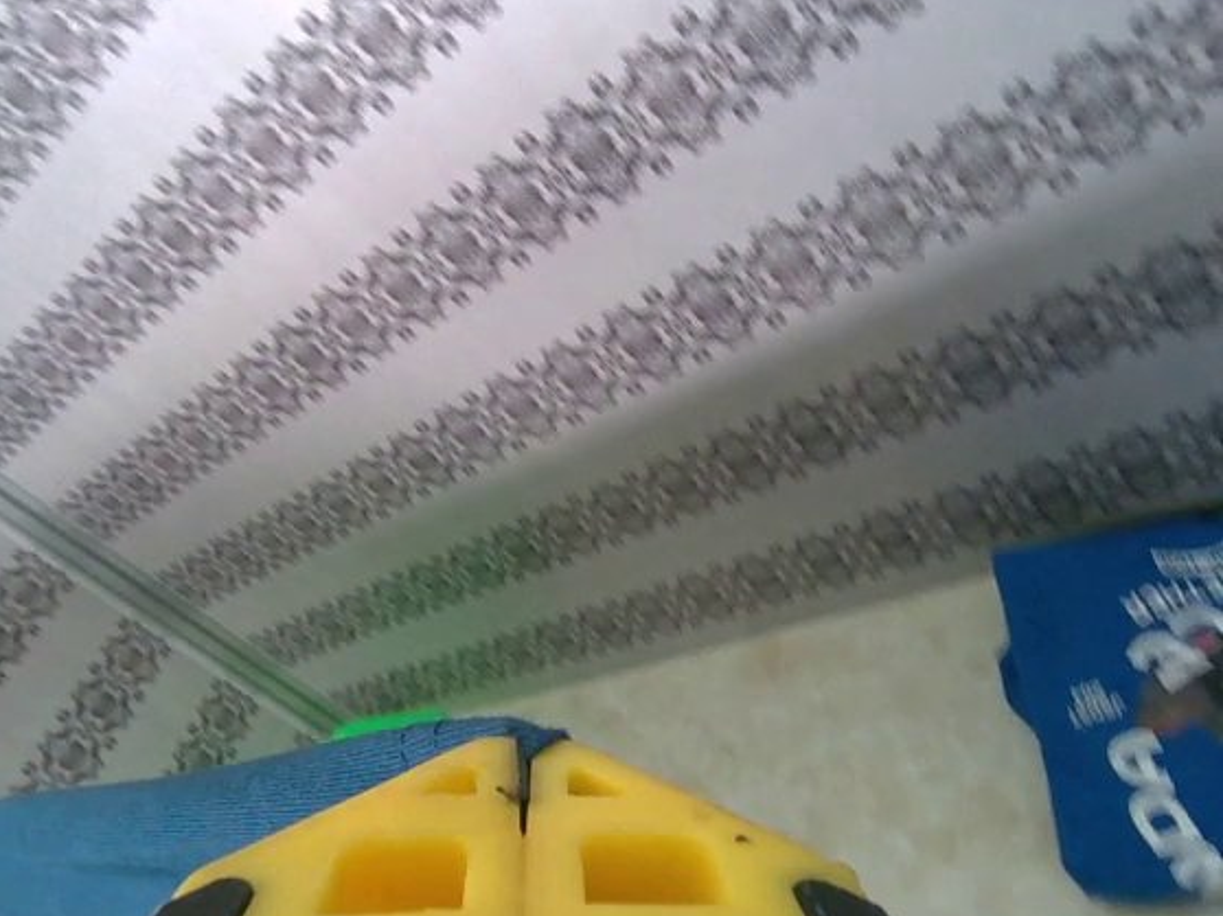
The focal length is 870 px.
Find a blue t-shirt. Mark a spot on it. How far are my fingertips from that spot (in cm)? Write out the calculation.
Where the fingertips would meet: at (527, 784), depth: about 9.3 cm
Blue t-shirt: at (1125, 691), depth: about 50.1 cm
Ahead = object depth - fingertip depth = 50.1 - 9.3 = 40.8 cm
Right of the fingertips: about 35.4 cm
Down from the fingertips: about 10.1 cm
Straight-line distance = sqrt(ahead^2 + right^2 + down^2) = sqrt(40.8^2 + 35.4^2 + 10.1^2) = 55.0 cm
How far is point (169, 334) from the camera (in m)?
0.722
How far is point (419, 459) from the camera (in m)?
0.764
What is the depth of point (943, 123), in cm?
47.3
